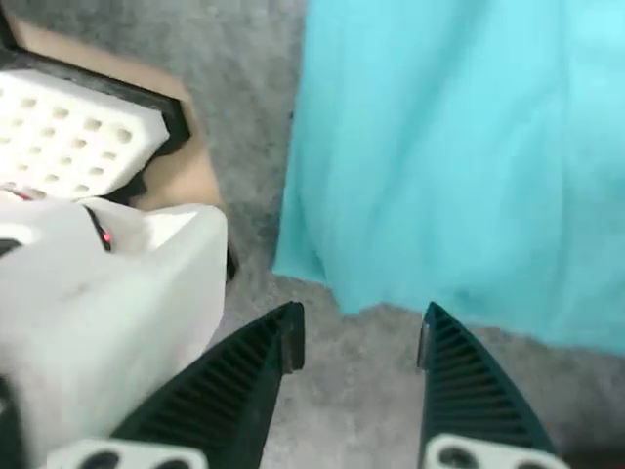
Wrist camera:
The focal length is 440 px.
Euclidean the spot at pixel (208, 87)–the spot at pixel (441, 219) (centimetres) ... 9.0
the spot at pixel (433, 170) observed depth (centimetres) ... 14.6
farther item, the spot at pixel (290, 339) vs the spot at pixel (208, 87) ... spot at pixel (208, 87)
